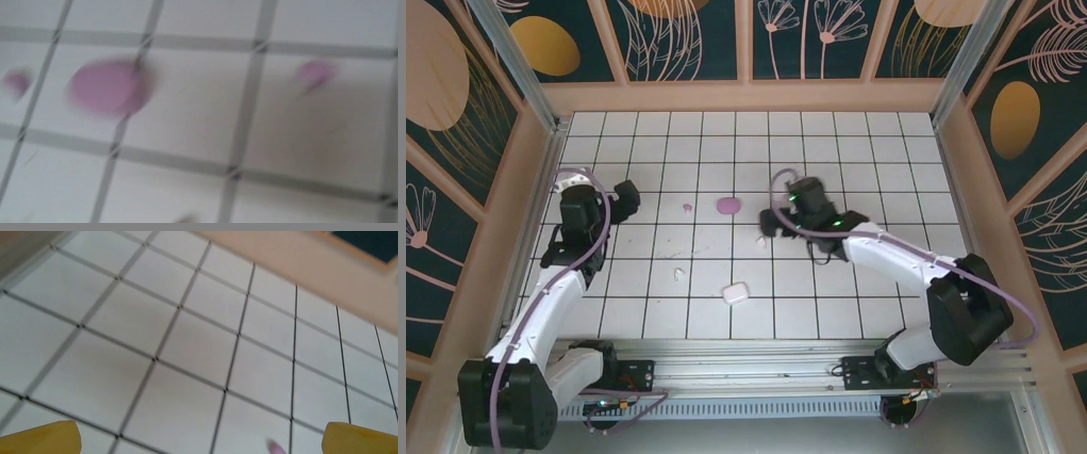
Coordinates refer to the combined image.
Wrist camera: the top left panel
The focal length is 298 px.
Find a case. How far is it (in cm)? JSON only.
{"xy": [111, 87], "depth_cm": 22.6}
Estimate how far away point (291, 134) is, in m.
0.21
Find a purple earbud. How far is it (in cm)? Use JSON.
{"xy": [17, 81], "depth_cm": 28.5}
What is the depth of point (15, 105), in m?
0.28
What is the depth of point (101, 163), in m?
0.24
